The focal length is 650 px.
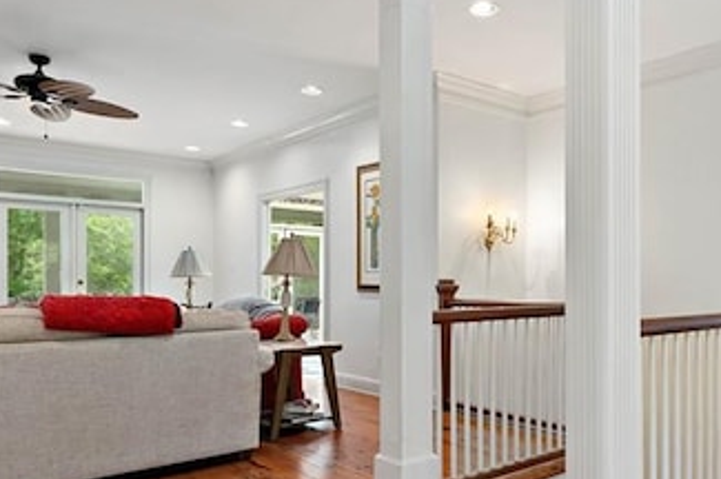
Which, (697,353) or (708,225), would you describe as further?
(708,225)

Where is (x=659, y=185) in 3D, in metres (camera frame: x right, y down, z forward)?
(2.09, -0.38, 4.26)

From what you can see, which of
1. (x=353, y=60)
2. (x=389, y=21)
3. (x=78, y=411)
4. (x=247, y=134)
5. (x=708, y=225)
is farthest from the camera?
(x=247, y=134)

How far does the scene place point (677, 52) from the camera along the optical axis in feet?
13.4

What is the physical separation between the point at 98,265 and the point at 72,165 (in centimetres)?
114

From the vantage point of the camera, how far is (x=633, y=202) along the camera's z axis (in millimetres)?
1896

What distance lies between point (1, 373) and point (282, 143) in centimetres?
434

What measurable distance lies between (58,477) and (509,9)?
3276 mm

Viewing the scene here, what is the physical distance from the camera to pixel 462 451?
135 inches

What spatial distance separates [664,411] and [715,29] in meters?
2.59

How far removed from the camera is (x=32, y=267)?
7803 millimetres

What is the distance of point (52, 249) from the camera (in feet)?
26.0

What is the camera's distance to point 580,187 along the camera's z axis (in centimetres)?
191

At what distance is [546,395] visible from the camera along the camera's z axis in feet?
11.2

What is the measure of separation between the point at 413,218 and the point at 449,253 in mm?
2275

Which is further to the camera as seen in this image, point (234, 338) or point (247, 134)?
point (247, 134)

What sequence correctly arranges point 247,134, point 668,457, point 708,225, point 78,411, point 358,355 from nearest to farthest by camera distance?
1. point 668,457
2. point 78,411
3. point 708,225
4. point 358,355
5. point 247,134

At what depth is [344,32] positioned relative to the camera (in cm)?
415

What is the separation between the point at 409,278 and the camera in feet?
8.92

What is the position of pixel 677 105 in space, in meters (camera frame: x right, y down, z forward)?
(2.17, -0.92, 4.18)

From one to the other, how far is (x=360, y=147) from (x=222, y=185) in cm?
308

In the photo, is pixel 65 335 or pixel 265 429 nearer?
pixel 65 335

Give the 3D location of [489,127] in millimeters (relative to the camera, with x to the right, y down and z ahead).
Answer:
(1053, -894, 5155)
